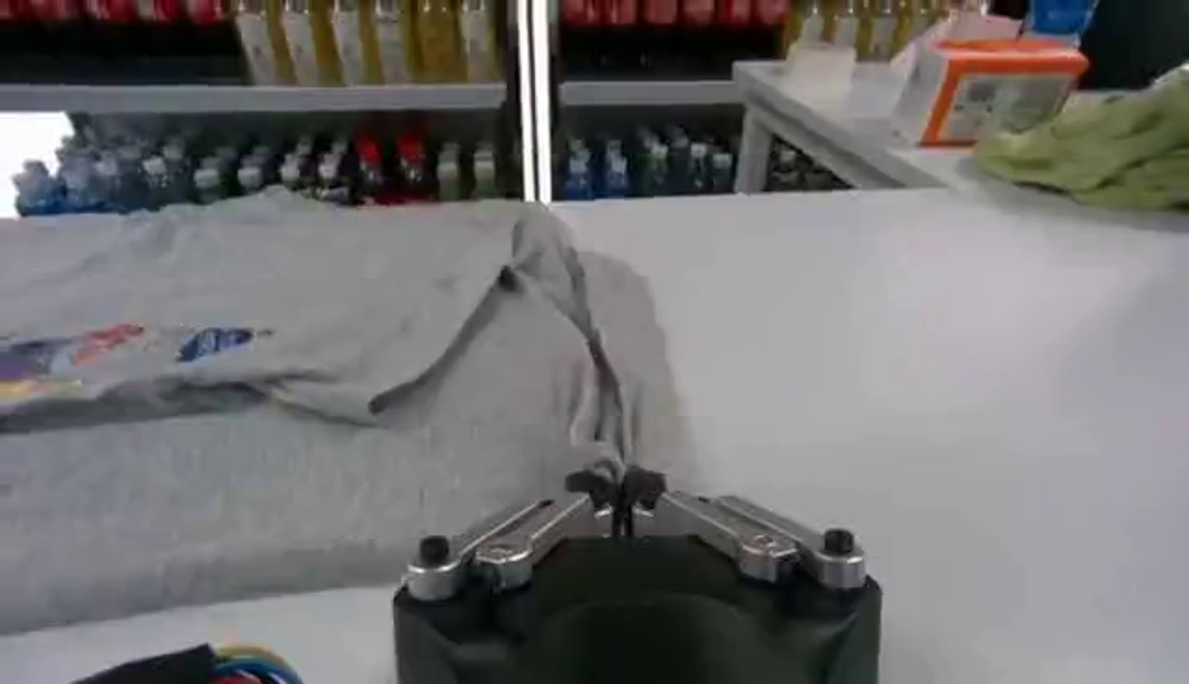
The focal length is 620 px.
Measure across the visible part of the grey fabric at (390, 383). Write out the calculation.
Real span ≈ 25.1 cm
Opposite edges: (21, 427), (602, 358)
Span in the image = √((602 - 21)² + (427 - 358)²) = 585 px
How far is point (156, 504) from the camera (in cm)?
22.4
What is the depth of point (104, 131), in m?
1.256
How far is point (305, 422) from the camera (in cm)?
26.3
